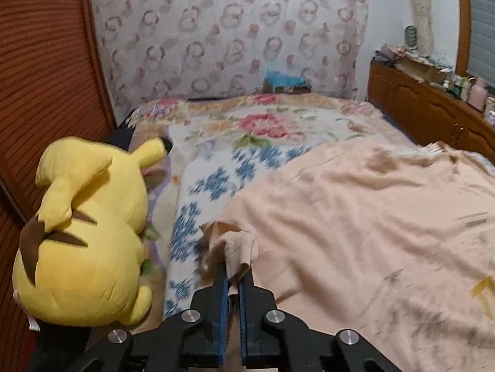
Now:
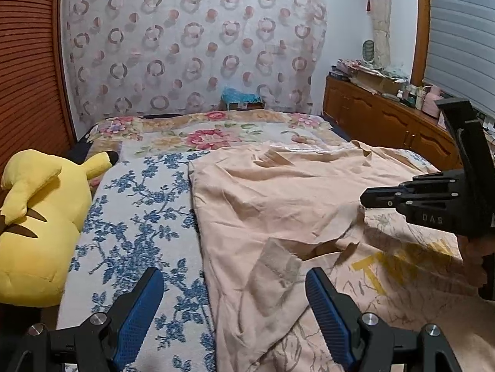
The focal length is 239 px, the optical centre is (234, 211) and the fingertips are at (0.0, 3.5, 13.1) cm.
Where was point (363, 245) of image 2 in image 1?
[472, 265]
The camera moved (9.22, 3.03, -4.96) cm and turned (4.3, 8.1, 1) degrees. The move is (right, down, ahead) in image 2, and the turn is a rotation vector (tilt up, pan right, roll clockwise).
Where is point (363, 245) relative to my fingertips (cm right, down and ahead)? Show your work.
Match in image 1: (472, 265)
Lens distortion: too large to triangulate
Estimated depth: about 21.7 cm
Right of the camera: about 13.2 cm
Down from the camera: about 3.4 cm
From the fingertips = (right, down, depth) - fingertips = (13.2, 3.4, 21.7) - (0.0, 3.5, 13.1) = (13.2, -0.1, 8.6) cm
Between the fingers? no
